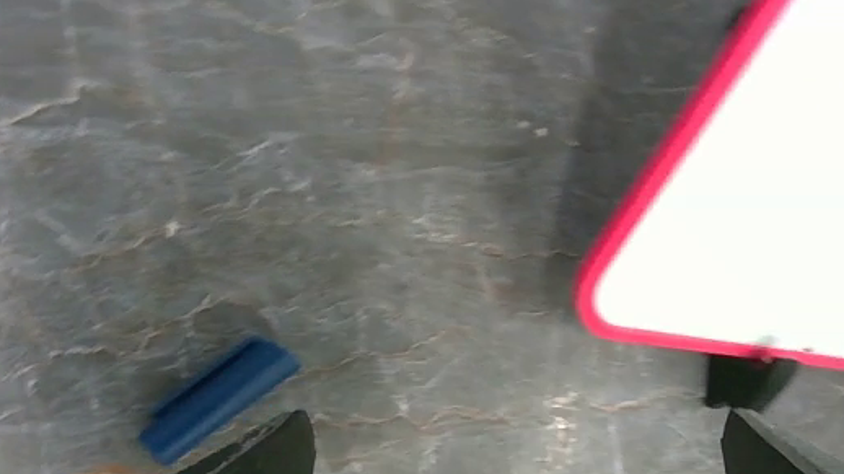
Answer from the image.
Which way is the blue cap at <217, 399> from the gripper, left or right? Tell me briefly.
Left, as far as I can tell.

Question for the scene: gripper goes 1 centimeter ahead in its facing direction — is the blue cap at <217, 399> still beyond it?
Yes.

